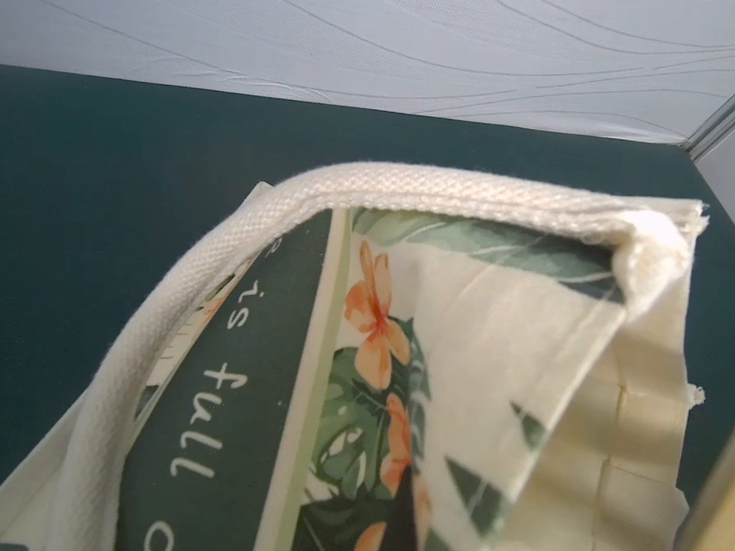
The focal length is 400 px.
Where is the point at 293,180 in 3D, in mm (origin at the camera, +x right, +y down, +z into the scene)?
(-22, -28, 128)

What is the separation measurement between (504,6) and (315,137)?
0.25m

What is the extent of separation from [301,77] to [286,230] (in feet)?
1.30

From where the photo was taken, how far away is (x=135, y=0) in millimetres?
394

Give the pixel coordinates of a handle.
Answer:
(166,301)

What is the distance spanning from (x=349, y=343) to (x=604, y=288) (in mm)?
69

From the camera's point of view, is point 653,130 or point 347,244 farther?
point 653,130

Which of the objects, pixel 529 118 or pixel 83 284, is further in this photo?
pixel 529 118

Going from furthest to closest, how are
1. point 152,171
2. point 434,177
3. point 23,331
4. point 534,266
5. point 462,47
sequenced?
point 462,47
point 152,171
point 23,331
point 434,177
point 534,266

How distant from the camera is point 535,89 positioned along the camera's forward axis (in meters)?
0.51

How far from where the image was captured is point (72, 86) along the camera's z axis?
432 mm

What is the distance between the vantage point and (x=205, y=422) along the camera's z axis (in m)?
0.12

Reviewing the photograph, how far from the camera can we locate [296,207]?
12.5 cm

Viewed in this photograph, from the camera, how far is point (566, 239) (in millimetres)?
81

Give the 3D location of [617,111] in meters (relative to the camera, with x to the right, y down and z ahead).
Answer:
(0.379, -0.233, 0.556)

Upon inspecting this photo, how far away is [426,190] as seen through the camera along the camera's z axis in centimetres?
10.2

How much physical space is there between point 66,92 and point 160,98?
7.7cm

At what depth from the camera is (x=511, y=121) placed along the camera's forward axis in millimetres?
550
